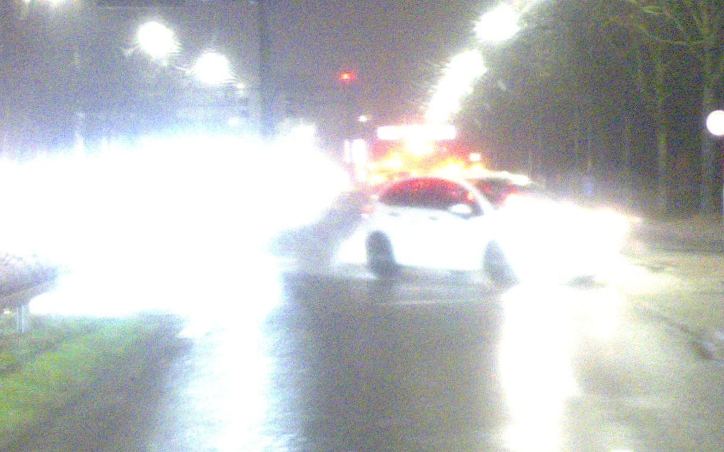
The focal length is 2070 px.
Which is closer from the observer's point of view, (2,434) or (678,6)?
(2,434)

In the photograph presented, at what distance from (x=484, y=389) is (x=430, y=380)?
33.3 inches

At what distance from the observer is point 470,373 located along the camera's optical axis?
1568 cm

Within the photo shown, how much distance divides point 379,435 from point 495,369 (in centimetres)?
390

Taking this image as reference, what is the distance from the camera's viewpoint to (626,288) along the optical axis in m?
26.4

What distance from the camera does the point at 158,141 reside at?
138 feet

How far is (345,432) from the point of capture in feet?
41.3

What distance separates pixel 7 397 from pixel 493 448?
2.92 m

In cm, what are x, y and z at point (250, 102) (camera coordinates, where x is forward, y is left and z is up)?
(4219, 227, 250)

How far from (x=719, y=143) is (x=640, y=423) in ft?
132

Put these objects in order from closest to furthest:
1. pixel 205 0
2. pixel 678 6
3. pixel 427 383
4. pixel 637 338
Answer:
pixel 427 383 < pixel 637 338 < pixel 205 0 < pixel 678 6

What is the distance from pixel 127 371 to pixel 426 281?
14.3m

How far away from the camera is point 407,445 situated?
1190cm

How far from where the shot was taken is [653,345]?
1801 centimetres

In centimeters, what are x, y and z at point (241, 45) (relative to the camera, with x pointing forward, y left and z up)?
(4212, 245, 363)

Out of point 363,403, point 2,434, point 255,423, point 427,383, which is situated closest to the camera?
point 2,434

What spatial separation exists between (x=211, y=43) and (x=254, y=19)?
99 centimetres

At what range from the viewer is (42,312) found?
53.9 feet

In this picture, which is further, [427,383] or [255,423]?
[427,383]

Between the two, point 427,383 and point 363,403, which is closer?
point 363,403

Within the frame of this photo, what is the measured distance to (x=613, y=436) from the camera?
40.6 feet

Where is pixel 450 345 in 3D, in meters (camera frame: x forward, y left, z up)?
(18.68, -0.80, -1.07)

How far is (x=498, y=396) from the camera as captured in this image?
48.1 feet
